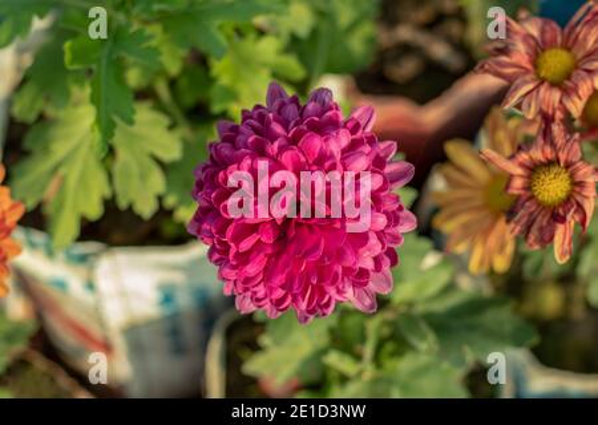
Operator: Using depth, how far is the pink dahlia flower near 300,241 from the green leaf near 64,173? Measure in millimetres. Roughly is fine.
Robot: 196 mm
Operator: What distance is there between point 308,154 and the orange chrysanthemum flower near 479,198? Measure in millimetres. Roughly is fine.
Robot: 155 mm
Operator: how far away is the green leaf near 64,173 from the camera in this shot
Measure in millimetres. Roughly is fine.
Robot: 708 mm
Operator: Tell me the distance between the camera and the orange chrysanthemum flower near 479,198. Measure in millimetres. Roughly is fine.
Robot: 681 mm
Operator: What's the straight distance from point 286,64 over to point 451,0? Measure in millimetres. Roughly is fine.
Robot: 206 mm
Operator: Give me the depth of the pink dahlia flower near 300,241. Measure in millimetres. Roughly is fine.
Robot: 553 mm
